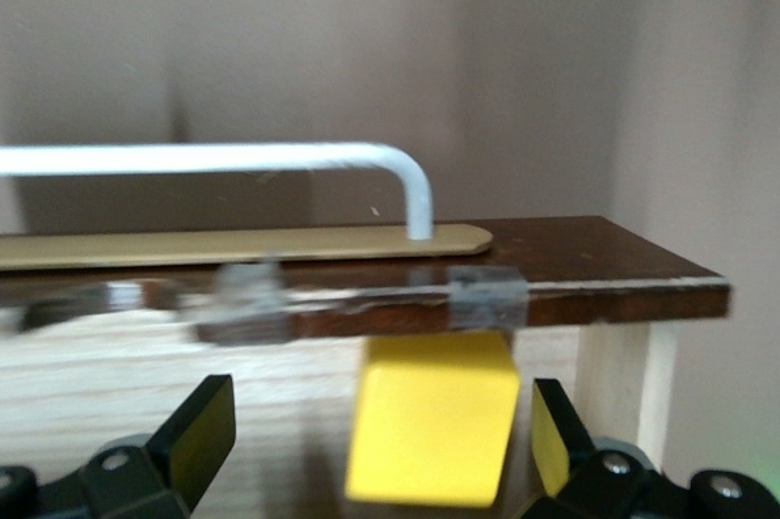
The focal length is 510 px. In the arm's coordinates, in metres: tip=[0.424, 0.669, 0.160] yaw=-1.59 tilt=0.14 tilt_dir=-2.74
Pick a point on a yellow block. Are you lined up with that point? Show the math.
Yellow block: at (431, 435)
Where the gripper would land: (388, 391)
Offset right in the image ≈ 0.014 m
Offset up in the image ≈ -0.016 m
Image right, in the arm's axes = (cos(yaw), sin(yaw)) = (cos(-1.59), sin(-1.59)) = (-0.019, -1.000)
Image up, in the arm's axes = (-sin(yaw), cos(yaw)) = (1.000, -0.019)
Move = offset right × image right + offset up × image up = 0.014 × (-0.019, -1.000) + (-0.016) × (1.000, -0.019) = (-0.016, -0.014) m
New position = tip + move = (0.424, 0.669) + (-0.016, -0.014) = (0.408, 0.655) m
Distance to move = √((-0.016)² + (-0.014)²) = 0.021 m
Lined up (within 0.02 m)? 0.021 ≥ 0.02, so no
